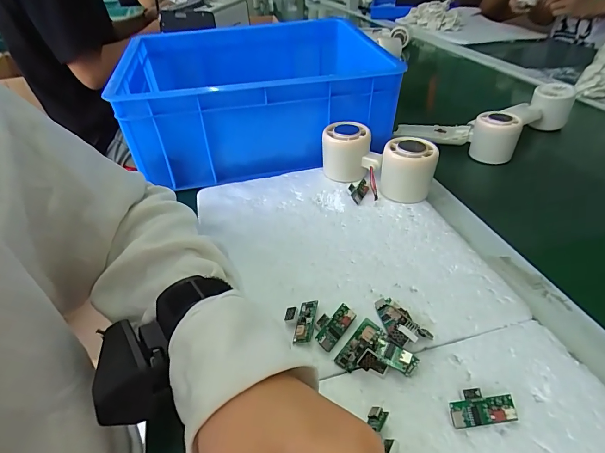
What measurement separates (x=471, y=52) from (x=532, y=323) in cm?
90.6

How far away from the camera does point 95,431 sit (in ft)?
0.762

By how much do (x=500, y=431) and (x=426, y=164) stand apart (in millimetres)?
242

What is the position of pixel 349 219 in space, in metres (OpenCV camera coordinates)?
(0.049, -0.008, 0.377)

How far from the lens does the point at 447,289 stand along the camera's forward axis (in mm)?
296

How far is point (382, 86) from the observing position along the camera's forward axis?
0.411 metres

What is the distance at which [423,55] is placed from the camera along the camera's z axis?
3.857 feet

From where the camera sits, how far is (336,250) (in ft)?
1.113

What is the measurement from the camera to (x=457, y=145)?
50.0cm

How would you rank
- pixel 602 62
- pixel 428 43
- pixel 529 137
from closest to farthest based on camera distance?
pixel 529 137 → pixel 602 62 → pixel 428 43

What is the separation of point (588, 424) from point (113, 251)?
1.095 ft

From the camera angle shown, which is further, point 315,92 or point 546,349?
point 315,92

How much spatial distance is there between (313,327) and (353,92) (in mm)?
273

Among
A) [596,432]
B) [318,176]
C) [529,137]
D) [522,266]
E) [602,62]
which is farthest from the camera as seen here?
[602,62]

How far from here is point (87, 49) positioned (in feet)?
2.724

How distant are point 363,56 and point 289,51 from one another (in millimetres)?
135

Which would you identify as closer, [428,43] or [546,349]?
[546,349]

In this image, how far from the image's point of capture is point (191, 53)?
1.922 ft

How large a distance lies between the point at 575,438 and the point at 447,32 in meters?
1.104

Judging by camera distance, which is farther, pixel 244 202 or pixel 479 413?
pixel 244 202

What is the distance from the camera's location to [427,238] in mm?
347

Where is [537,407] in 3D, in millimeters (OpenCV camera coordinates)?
(146, 112, 222)

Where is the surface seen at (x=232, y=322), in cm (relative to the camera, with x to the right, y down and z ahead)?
(-3.7, 5.1, 19.0)
